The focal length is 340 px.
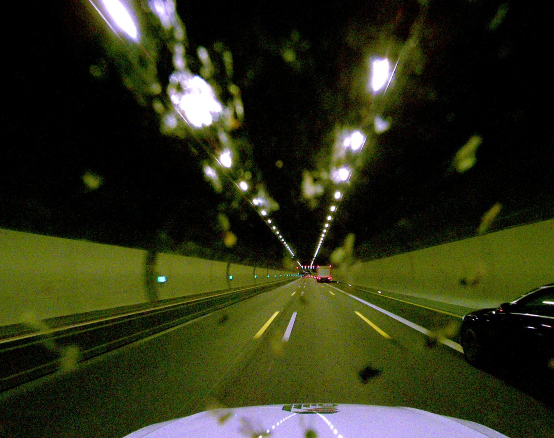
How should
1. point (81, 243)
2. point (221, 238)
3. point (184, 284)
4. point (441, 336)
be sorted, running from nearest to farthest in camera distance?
point (441, 336)
point (81, 243)
point (184, 284)
point (221, 238)

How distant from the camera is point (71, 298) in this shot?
14228mm

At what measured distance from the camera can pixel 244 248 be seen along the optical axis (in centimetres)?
4429

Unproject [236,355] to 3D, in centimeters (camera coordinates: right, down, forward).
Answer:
(-76, 257, 637)

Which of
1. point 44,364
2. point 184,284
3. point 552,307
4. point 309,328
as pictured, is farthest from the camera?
point 184,284

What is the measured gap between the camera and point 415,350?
6.29m

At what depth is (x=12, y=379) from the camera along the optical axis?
494cm

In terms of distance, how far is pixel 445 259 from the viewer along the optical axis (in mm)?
17012

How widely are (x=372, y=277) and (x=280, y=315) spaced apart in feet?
88.9

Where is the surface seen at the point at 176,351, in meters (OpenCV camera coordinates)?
(-2.07, 2.70, 6.99)

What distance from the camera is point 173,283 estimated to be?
2462 cm

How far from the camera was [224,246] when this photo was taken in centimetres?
3578

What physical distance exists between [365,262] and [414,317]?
99.3ft

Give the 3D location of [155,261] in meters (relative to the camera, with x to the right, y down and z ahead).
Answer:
(-7.47, 2.69, 21.86)

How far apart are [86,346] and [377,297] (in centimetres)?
1820

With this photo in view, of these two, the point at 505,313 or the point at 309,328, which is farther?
the point at 309,328

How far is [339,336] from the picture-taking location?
7939 millimetres

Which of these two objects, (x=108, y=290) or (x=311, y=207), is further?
(x=311, y=207)

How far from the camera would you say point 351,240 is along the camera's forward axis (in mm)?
40283

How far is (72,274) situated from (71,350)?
9571mm

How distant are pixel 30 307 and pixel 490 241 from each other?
16.7m

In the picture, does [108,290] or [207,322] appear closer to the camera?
[207,322]

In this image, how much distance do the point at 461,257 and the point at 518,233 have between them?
462cm
